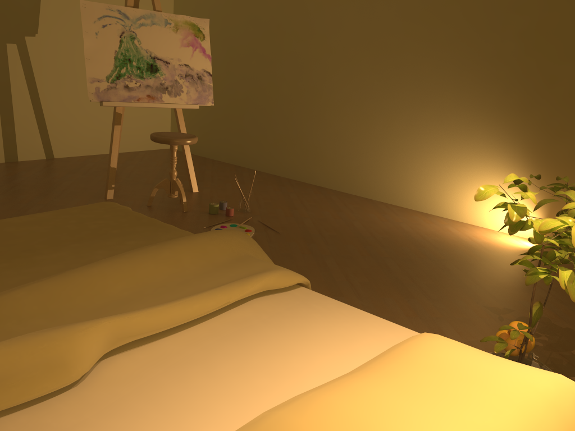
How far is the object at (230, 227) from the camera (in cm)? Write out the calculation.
Edges: (212, 227), (254, 233)
Physical size ≈ 28.5 cm
Size in the image = √((254 - 212)² + (233 - 227)²) = 42 px
Focal length ≈ 500 px
Distance = focal length × physical size / size in the image = 500 × 28.5 / 42 = 339.3 cm
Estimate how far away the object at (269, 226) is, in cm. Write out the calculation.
Edges: (257, 219), (280, 233)
Physical size ≈ 19.4 cm
Size in the image = √((280 - 257)² + (233 - 219)²) = 27 px
Distance = focal length × physical size / size in the image = 500 × 19.4 / 27 = 359.3 cm
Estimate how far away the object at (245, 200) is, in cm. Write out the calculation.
Edges: (250, 188), (249, 211)
Physical size ≈ 17.9 cm
Size in the image = √((250 - 249)² + (211 - 188)²) = 23 px
Distance = focal length × physical size / size in the image = 500 × 17.9 / 23 = 389.1 cm
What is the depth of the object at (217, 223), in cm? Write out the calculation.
Edges: (203, 228), (231, 219)
Physical size ≈ 21.1 cm
Size in the image = √((231 - 203)² + (228 - 219)²) = 29 px
Distance = focal length × physical size / size in the image = 500 × 21.1 / 29 = 363.8 cm
